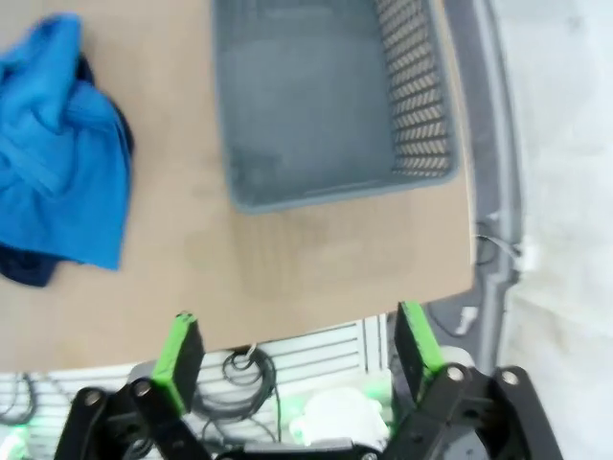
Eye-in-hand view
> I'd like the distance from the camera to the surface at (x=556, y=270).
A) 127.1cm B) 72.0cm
A) 127.1cm
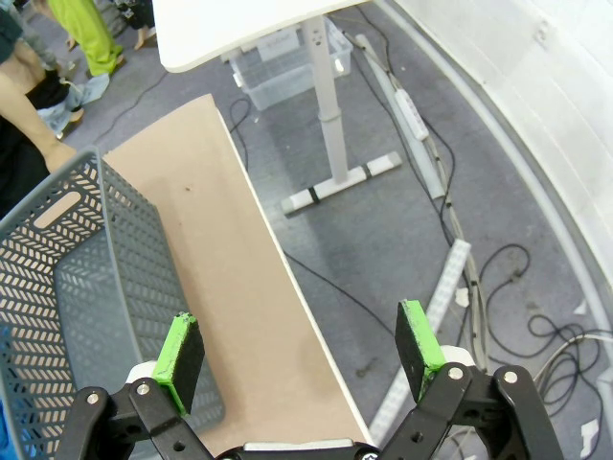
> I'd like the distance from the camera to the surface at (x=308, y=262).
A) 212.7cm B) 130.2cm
B) 130.2cm
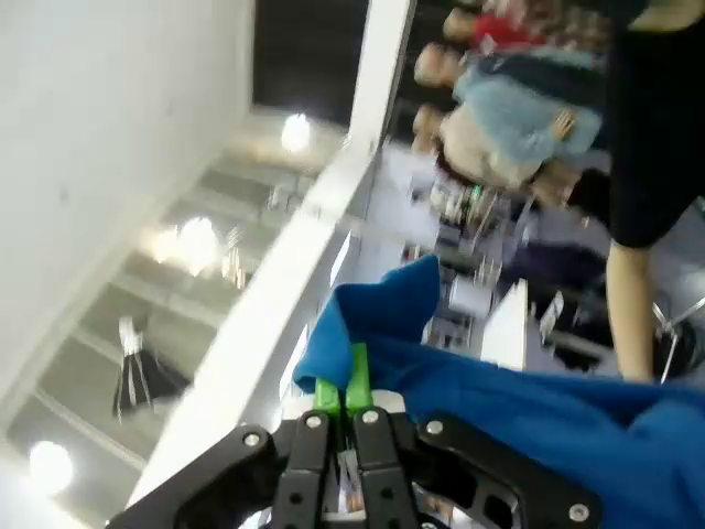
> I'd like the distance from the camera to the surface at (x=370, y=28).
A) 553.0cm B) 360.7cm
A) 553.0cm
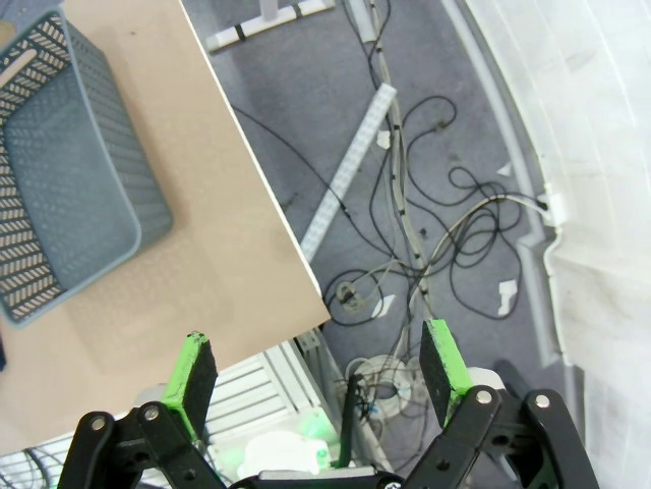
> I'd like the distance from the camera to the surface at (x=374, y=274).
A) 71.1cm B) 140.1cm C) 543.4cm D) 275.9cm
B) 140.1cm
